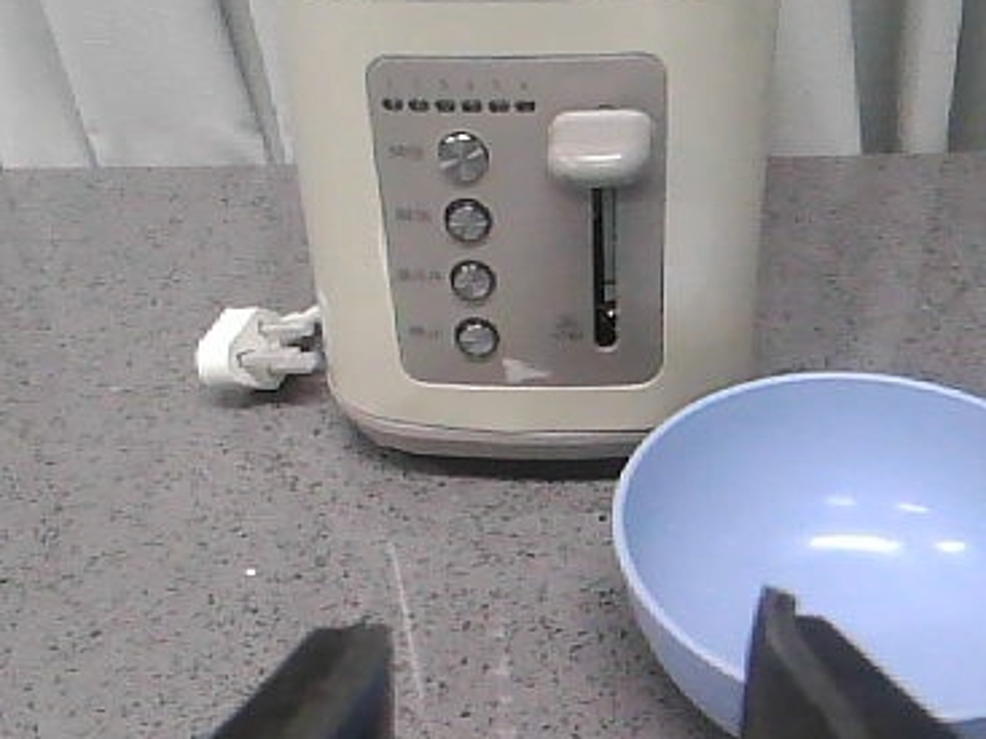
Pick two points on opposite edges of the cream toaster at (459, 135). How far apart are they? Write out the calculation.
True span: about 13.6 cm
Endpoints: (294, 135), (764, 135)
Span in the image = 764 - 294 = 470 px
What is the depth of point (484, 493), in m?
0.442
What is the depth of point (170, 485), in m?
0.451
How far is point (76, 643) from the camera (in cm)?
39.2
